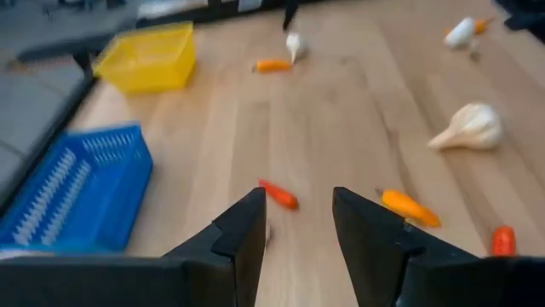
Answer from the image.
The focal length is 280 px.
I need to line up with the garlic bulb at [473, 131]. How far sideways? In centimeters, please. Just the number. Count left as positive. -18.3
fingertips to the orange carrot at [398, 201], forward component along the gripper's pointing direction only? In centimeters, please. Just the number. 13.2
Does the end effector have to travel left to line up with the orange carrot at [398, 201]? no
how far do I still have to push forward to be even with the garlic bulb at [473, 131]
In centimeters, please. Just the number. 16.2
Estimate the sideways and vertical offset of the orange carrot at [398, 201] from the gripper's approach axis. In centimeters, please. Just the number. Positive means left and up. [-10.5, -7.3]
